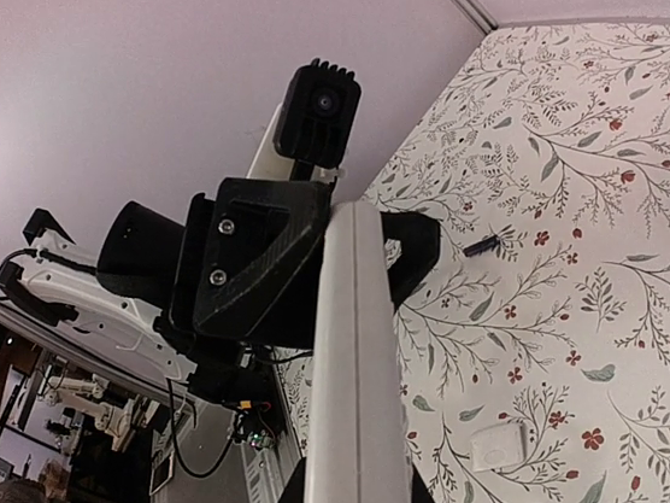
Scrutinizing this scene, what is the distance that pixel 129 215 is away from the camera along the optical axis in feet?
0.761

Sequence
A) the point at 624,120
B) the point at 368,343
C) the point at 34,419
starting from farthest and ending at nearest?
the point at 34,419 > the point at 624,120 > the point at 368,343

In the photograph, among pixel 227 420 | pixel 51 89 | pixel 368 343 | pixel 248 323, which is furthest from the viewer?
pixel 227 420

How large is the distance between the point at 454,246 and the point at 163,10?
0.584 meters

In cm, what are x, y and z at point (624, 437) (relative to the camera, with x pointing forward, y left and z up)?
(21.1, -19.6, -12.6)

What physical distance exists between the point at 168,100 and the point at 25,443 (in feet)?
12.314

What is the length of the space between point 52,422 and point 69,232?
11.486ft

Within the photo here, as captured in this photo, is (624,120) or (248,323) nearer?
(248,323)

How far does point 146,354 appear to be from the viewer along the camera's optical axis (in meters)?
0.487

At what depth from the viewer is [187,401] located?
847 mm

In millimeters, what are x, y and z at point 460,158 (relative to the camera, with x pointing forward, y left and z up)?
(538, -172, 128)

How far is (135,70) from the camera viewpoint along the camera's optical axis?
58.6cm

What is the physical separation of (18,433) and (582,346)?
13.866 ft

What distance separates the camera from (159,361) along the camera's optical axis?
501 millimetres

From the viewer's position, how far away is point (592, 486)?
0.210 m

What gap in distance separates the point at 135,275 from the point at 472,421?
29.0cm

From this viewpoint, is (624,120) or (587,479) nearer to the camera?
(587,479)

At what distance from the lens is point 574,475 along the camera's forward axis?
0.226 metres

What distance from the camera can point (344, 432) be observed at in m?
0.061

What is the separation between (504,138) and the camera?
0.483 metres

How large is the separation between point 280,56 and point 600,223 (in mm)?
560

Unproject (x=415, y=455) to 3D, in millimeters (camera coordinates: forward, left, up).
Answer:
(351, -75, -192)

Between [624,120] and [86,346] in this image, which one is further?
[86,346]
